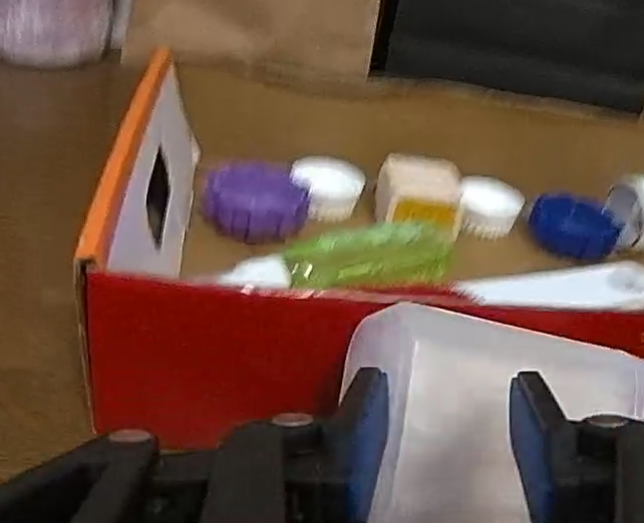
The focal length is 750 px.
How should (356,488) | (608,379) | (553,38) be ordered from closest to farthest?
(356,488)
(608,379)
(553,38)

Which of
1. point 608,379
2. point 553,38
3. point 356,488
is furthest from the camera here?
point 553,38

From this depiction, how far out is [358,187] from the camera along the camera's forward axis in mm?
411

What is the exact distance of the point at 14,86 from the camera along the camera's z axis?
51.4cm

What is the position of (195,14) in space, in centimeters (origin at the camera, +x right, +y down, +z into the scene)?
(-10.9, -19.9, 58.7)

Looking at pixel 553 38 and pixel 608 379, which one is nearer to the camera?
pixel 608 379

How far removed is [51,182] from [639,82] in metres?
0.463

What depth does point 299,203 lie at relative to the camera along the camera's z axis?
376 millimetres

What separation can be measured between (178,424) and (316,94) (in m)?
0.240

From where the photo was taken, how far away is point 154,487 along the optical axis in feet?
0.321

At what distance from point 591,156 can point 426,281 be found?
0.175 meters

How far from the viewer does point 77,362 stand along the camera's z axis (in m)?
0.278

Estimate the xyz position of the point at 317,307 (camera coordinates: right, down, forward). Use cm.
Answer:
(-0.1, 1.3, 21.4)

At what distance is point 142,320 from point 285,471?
4.95 inches

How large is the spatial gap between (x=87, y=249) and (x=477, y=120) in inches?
11.32

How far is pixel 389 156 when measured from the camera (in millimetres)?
440

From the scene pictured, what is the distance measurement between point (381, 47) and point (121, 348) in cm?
42.6

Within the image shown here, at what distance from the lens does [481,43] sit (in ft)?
1.837

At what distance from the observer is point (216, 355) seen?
220 mm

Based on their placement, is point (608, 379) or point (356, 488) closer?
point (356, 488)

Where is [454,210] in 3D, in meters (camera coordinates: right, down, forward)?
(0.069, -0.026, 0.384)

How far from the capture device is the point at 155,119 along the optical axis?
0.336 metres
